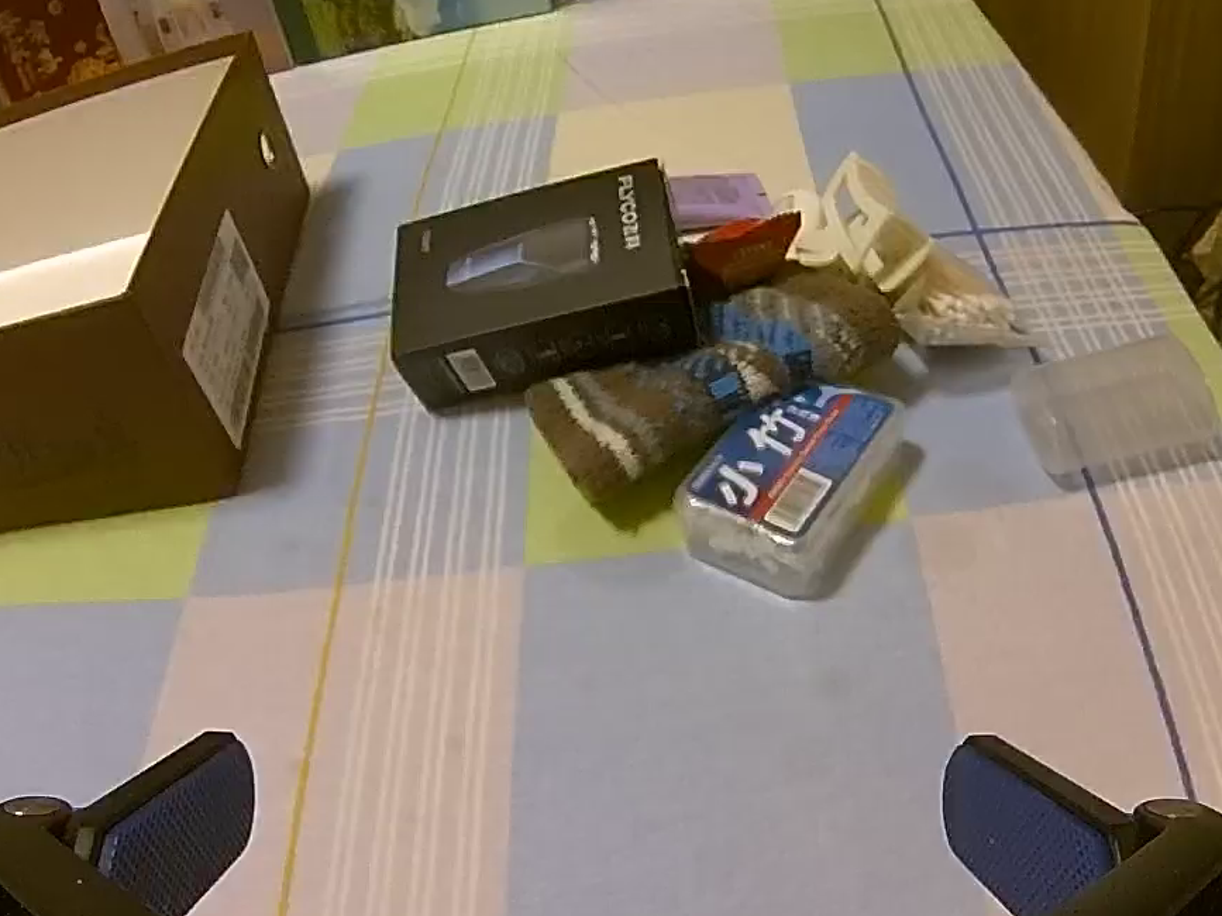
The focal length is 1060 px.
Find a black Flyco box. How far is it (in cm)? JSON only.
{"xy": [547, 292], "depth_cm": 42.7}
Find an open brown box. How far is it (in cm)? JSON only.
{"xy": [40, 419], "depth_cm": 40.7}
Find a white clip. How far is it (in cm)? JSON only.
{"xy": [864, 221], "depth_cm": 42.9}
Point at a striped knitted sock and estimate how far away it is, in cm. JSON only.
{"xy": [674, 391], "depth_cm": 39.2}
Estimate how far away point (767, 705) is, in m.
0.34
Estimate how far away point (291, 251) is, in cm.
55.9
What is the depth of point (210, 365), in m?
0.43
